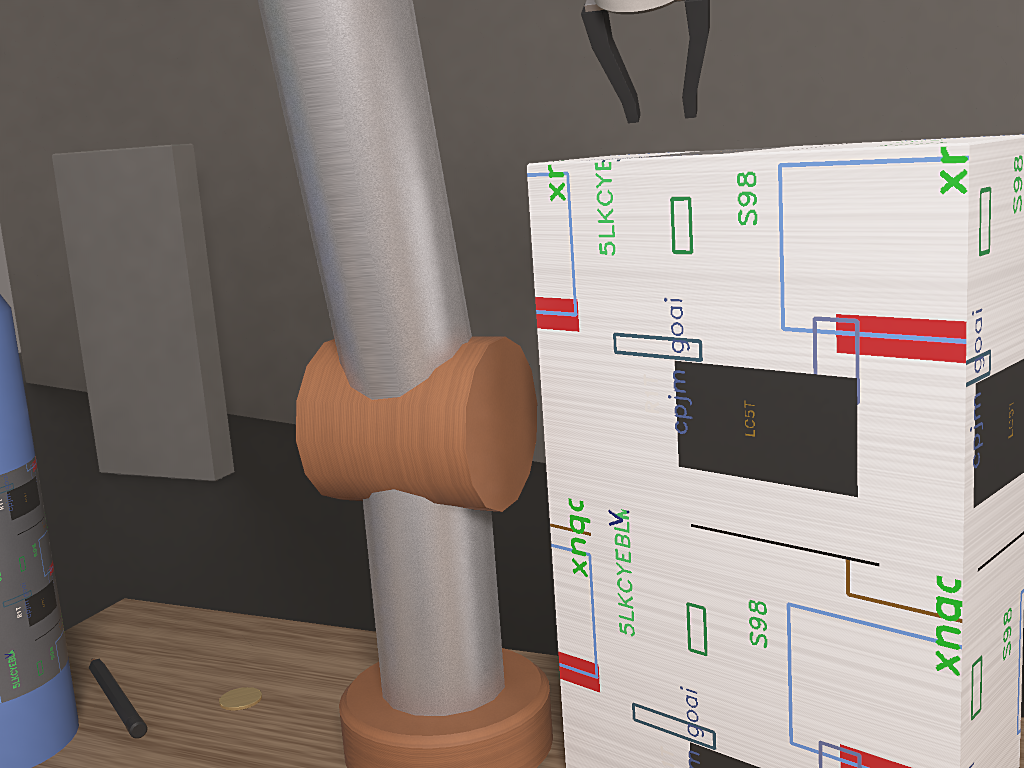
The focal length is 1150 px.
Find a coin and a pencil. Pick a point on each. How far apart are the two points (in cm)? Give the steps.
Coin: pixel (240, 698), depth ≈ 64.7 cm
Pencil: pixel (118, 699), depth ≈ 64.2 cm
Offset across the image ≈ 6.7 cm
Depth offset = 64.7 − 64.2 = 0.5 cm
Straight-line distance = √(offset across the image² + depth offset²) = √(6.7² + 0.5²) = 6.7 cm
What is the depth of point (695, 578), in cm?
46.9
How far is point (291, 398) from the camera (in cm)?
404.6
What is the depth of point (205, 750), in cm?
59.7
